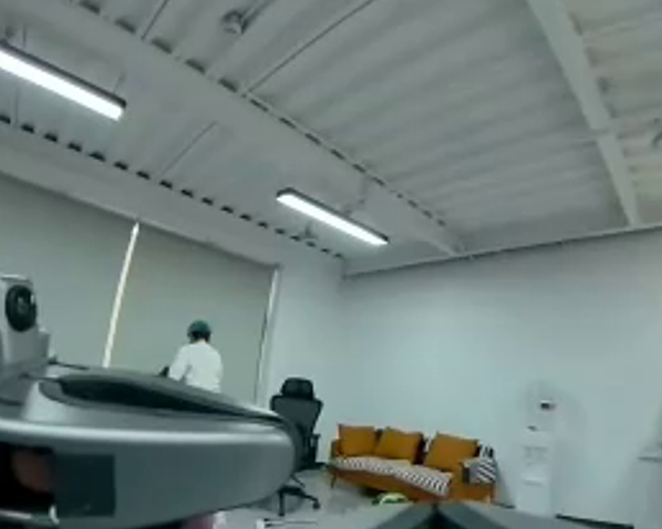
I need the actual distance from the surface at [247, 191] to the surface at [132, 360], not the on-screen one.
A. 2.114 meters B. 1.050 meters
A

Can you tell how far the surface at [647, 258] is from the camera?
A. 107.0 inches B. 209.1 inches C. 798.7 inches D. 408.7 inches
A

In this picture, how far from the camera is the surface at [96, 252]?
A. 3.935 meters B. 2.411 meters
A

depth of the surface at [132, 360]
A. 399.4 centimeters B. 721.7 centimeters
A

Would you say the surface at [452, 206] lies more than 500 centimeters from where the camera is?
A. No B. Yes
A

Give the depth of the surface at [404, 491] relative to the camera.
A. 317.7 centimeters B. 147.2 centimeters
A

